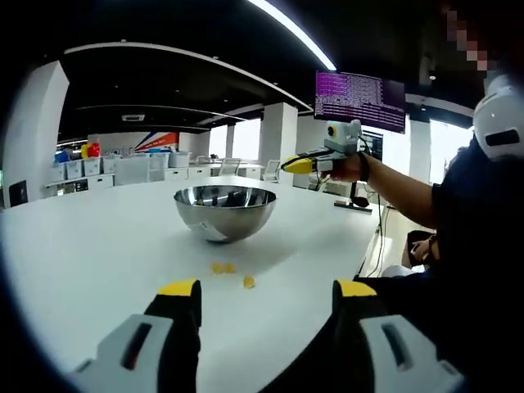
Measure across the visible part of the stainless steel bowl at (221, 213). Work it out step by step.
Actual span ≈ 15.5 cm
Edges: (179, 213), (271, 213)
Apparent span = 271 - 179 = 92 px
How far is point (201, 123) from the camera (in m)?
5.63
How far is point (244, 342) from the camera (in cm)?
12.0
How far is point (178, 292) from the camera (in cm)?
7.9
